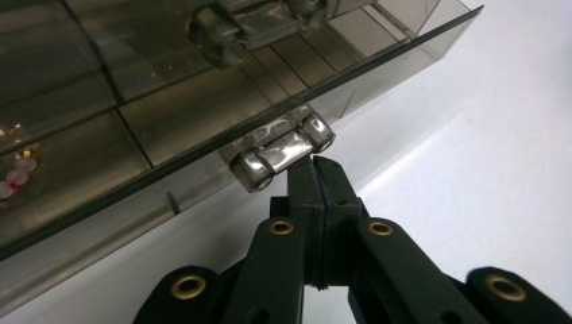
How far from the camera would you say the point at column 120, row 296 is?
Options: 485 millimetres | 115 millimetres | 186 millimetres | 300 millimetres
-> 115 millimetres
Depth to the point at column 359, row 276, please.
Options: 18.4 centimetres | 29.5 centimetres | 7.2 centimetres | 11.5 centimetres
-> 7.2 centimetres
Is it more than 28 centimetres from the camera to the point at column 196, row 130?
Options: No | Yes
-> No
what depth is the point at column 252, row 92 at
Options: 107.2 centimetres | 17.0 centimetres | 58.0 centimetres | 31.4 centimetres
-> 17.0 centimetres
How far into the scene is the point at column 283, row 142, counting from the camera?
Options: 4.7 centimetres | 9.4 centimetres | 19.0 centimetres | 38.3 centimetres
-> 9.4 centimetres
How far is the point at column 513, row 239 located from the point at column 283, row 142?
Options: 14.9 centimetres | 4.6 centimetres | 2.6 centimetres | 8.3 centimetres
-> 14.9 centimetres
